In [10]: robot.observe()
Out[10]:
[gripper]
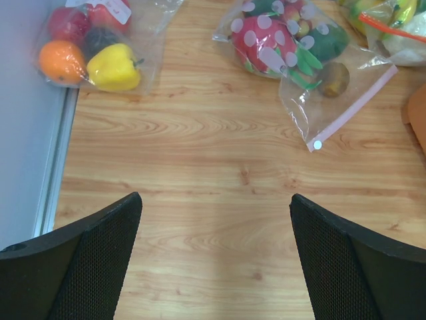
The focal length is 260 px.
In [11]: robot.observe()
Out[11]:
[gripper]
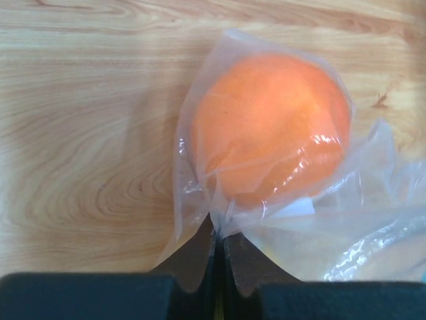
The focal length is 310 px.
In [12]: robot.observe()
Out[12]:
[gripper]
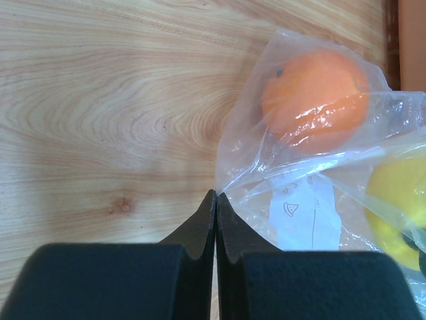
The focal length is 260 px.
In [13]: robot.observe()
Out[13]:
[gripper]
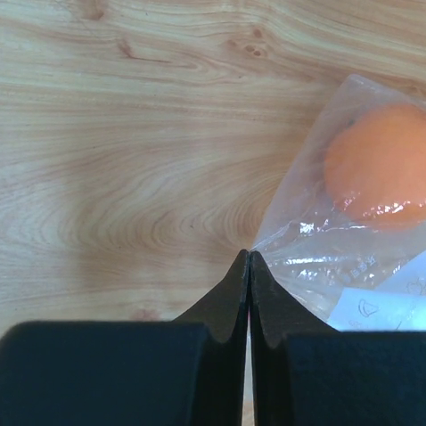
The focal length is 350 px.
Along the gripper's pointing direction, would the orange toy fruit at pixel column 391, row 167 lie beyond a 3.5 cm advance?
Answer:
Yes
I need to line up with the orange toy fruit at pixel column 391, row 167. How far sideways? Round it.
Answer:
8 cm right
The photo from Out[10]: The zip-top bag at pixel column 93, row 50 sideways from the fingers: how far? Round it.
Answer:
22 cm left
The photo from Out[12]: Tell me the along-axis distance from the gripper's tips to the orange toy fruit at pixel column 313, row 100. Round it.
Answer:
8 cm
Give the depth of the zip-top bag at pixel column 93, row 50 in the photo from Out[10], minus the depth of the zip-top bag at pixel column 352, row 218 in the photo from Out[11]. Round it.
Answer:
18 cm
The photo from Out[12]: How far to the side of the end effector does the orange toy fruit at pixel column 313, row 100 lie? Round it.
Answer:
7 cm right
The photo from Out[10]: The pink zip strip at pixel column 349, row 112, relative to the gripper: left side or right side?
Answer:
Right
